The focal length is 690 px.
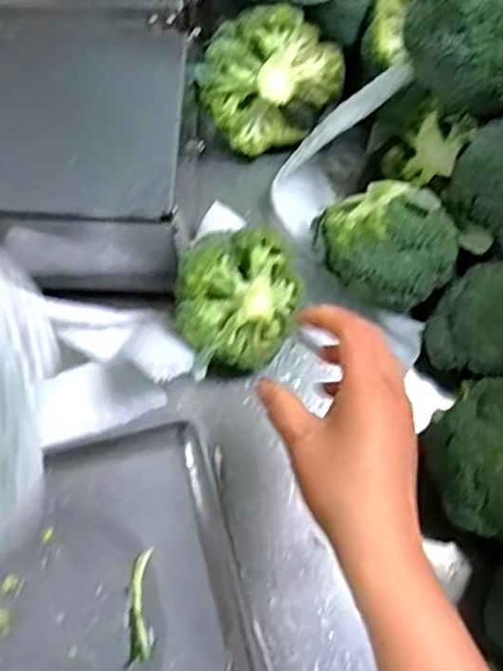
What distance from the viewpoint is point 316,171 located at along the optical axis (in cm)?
67.9

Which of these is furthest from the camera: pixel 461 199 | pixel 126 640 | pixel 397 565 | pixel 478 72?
pixel 461 199

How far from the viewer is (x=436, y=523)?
61.1cm

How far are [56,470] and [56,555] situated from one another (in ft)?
0.194

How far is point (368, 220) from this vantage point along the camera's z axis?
0.561 metres

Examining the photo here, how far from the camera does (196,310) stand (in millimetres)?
564

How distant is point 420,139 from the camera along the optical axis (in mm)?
624

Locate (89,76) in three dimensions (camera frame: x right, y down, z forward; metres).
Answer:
(-0.125, -0.200, 0.529)

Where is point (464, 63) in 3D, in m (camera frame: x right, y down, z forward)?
(0.154, -0.197, 0.506)

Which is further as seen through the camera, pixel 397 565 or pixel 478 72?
pixel 478 72

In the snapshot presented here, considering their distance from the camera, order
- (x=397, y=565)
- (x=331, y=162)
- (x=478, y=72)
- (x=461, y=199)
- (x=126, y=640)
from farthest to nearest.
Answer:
1. (x=331, y=162)
2. (x=461, y=199)
3. (x=478, y=72)
4. (x=126, y=640)
5. (x=397, y=565)

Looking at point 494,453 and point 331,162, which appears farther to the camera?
point 331,162

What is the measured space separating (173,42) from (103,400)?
1.001 feet

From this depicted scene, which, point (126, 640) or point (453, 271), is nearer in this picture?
point (126, 640)

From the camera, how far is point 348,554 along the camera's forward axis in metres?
0.345

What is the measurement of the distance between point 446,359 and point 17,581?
1.250 ft

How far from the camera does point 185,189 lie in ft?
2.193

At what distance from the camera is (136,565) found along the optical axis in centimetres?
47.5

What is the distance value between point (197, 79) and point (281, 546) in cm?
42.1

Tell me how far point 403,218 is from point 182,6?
0.806ft

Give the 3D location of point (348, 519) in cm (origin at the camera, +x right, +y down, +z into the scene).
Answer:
(4.9, 9.3, 34.9)

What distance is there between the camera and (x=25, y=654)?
45.9 centimetres

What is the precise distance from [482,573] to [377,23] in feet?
1.657
